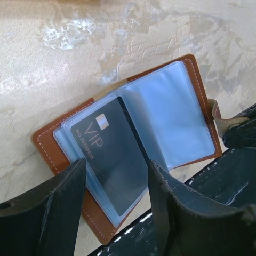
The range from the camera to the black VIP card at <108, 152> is 162 mm.
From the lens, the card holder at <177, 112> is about 179 mm away.
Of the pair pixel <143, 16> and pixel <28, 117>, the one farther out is pixel <143, 16>.
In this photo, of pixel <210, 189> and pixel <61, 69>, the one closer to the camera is pixel <61, 69>.
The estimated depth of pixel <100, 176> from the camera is 158 mm.
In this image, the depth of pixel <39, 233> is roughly 66 mm.
